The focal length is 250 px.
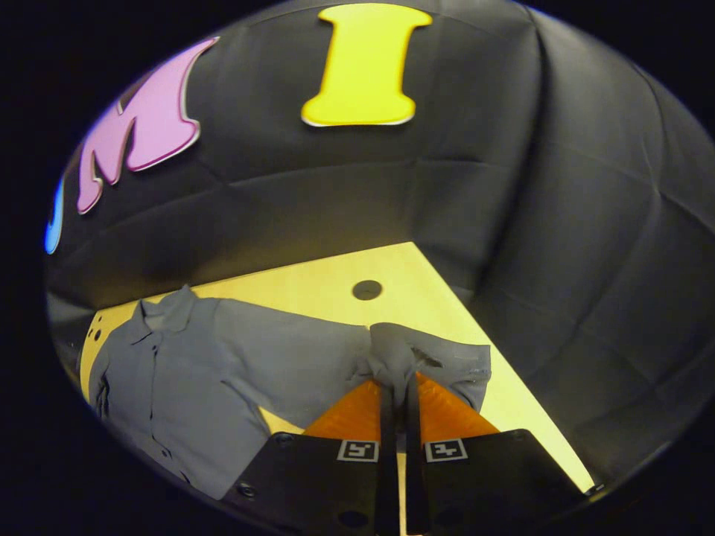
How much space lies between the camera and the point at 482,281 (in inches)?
21.28

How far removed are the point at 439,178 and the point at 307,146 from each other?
26.8cm

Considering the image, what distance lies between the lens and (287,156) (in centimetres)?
33.4

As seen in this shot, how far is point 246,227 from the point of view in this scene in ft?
1.354

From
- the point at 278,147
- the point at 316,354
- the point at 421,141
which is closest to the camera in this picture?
the point at 316,354

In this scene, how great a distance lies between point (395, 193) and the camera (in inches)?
17.40

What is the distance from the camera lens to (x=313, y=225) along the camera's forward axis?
454 millimetres

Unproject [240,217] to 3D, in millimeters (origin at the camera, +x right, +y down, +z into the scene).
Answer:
(-216, -104, 390)

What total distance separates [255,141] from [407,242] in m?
0.406

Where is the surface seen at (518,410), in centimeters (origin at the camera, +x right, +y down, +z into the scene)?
(17.4, 18.5, 17.7)

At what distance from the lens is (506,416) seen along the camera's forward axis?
0.575 feet

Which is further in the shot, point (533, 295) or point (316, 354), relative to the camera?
point (533, 295)

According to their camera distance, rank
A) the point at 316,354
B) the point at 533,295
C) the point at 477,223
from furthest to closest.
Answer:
1. the point at 477,223
2. the point at 533,295
3. the point at 316,354

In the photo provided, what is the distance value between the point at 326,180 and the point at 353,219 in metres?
0.113

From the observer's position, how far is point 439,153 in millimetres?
391

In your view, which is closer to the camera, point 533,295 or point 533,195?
point 533,195

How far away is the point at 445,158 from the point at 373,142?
0.154 m

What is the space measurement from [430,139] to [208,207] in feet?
1.372

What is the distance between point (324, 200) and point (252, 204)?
13.2cm

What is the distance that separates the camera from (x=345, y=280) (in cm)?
44.4

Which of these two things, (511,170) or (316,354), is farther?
(511,170)

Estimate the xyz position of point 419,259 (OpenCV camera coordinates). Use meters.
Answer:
(0.127, -0.020, 0.480)

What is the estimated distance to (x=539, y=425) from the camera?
0.151 meters
